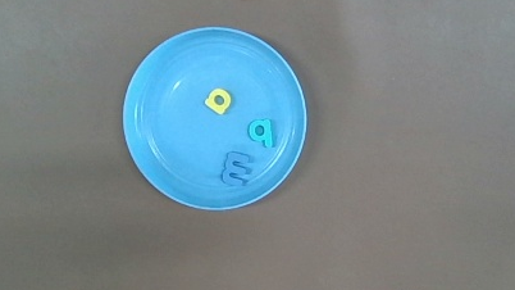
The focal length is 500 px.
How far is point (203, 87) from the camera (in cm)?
55.1
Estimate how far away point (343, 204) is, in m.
0.570
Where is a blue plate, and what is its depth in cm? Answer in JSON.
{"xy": [214, 114], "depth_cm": 55.4}
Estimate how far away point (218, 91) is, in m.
0.548
